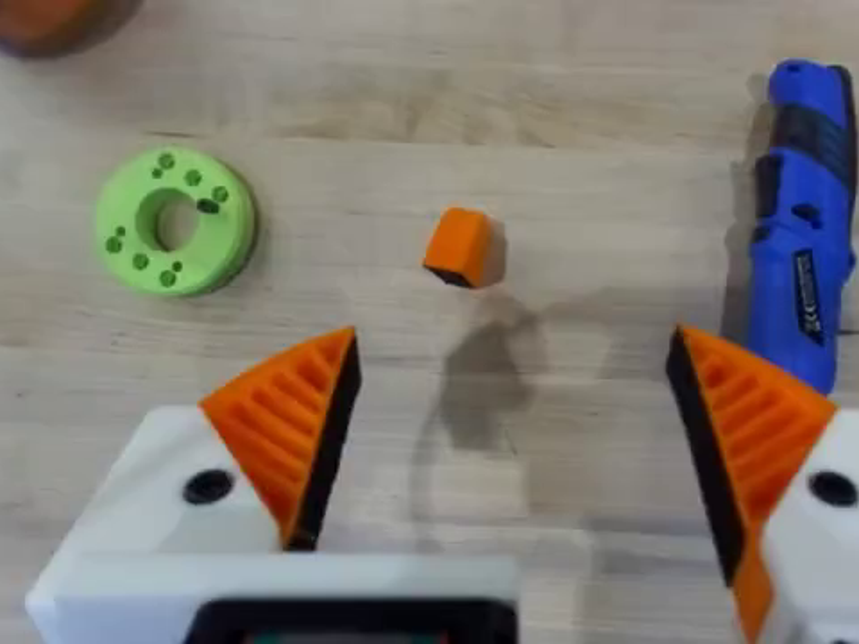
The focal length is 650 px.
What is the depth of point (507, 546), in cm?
38.3
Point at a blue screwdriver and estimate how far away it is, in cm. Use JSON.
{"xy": [800, 294], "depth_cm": 34.2}
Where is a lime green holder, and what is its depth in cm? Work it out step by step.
Pixel: (176, 219)
Endpoints: (93, 220), (258, 220)
Size in pixels = 258 - 93 = 165 px
Actual size ≈ 9.4 cm
Depth = focal length * actual size / size in pixels = 650 * 9.4 / 165 = 37.0 cm
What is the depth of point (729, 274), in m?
0.39
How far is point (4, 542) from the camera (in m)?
0.40
